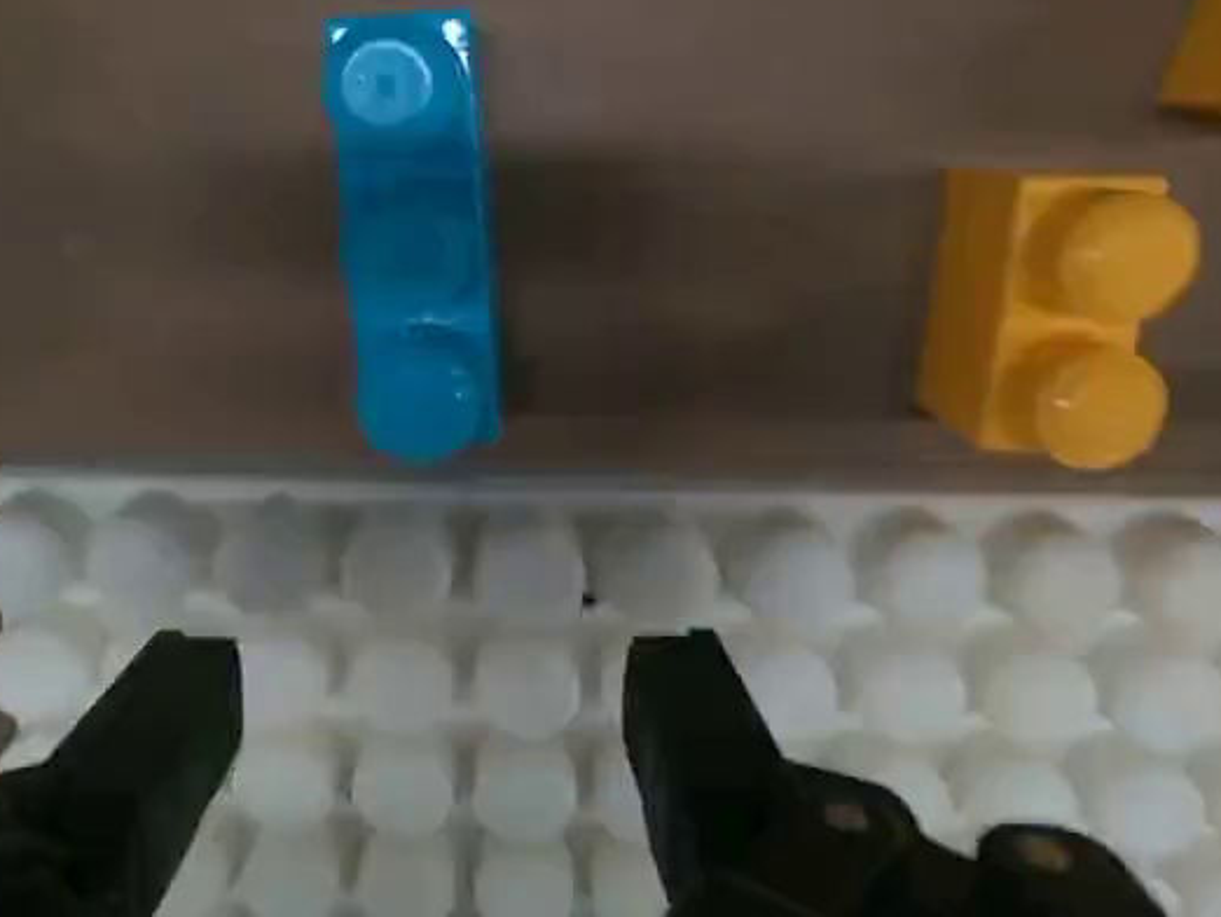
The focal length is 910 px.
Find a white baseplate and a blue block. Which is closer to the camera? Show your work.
White baseplate: pixel (999, 658), depth ≈ 22.2 cm
Blue block: pixel (403, 99), depth ≈ 17.1 cm
Comparison: 17.1 < 22.2
Answer: blue block
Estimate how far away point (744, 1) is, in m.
0.22
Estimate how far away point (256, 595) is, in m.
0.22
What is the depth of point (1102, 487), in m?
0.24
